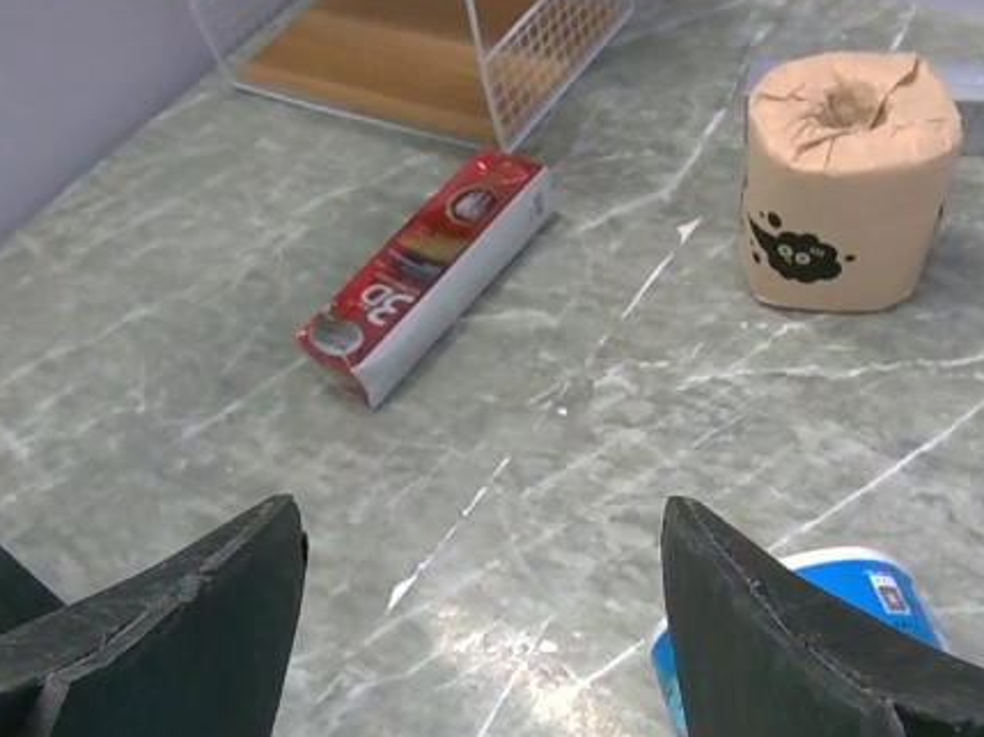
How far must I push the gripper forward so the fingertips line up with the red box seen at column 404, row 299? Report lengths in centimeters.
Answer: 32.5
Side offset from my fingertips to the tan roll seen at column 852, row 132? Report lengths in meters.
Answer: 0.187 right
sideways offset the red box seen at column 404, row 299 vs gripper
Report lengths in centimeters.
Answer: 6.2 left
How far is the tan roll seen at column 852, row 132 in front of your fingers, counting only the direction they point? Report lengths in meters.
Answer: 0.345
